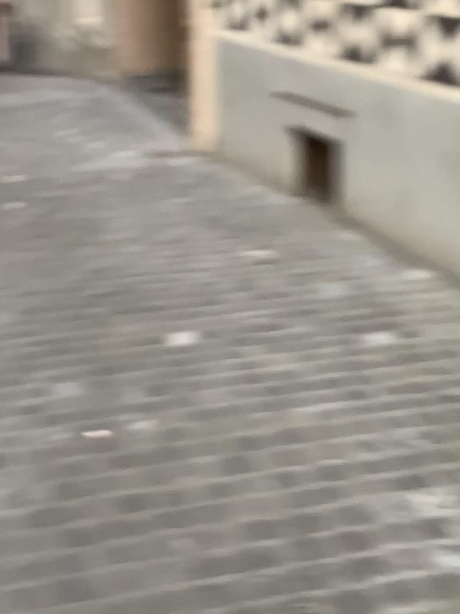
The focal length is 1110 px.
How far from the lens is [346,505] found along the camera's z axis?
276 centimetres

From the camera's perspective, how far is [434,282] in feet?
14.5

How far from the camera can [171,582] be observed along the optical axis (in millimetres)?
2477

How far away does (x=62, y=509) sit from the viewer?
278cm

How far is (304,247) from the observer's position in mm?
4896

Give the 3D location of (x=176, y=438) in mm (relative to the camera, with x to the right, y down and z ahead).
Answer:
(-148, 358, 3134)

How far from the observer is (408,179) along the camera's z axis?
186 inches

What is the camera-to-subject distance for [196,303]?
13.8ft

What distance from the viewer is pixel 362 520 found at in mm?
2688

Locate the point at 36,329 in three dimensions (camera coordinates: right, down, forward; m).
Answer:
(-0.68, 0.08, 3.97)

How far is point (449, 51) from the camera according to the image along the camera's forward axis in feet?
13.9
